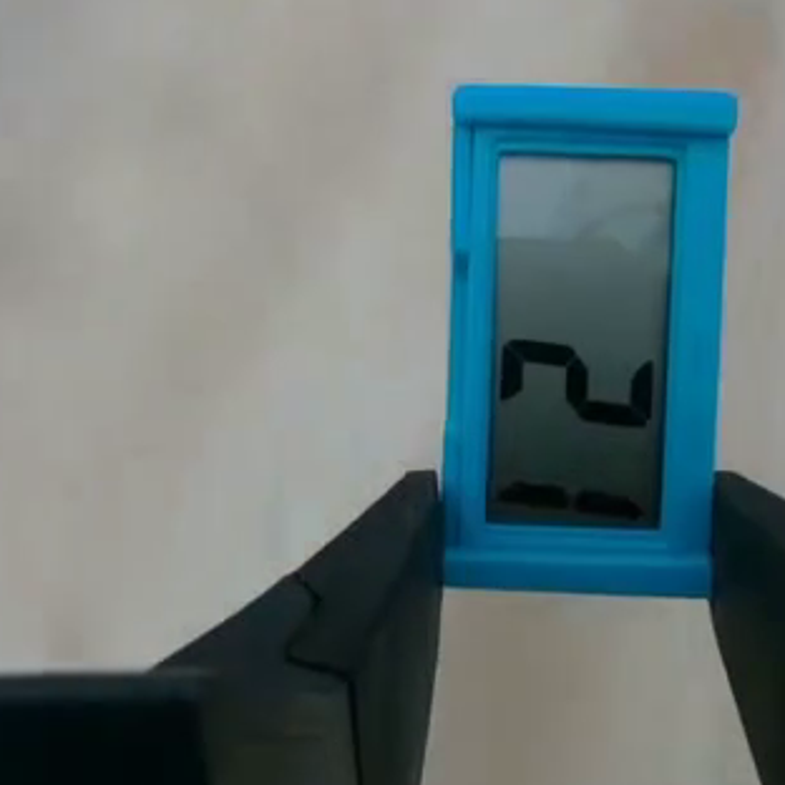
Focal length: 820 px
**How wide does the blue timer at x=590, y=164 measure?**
The real-world width of the blue timer at x=590, y=164 is close to 1.3 in.

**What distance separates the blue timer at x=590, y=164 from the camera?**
The blue timer at x=590, y=164 appears at a camera distance of 3.9 in.

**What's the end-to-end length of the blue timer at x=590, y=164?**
A ruler laid along the blue timer at x=590, y=164 would read about 2.3 in.

